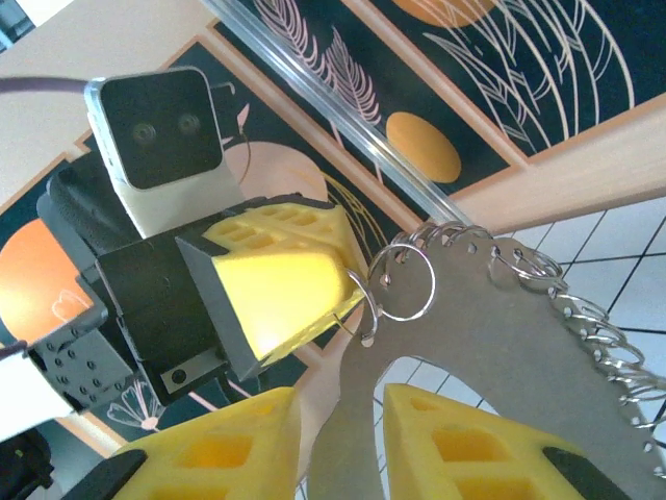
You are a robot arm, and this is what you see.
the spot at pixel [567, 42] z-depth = 45.6 cm
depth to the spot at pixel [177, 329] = 16.5 cm
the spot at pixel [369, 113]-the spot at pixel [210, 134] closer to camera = the spot at pixel [210, 134]
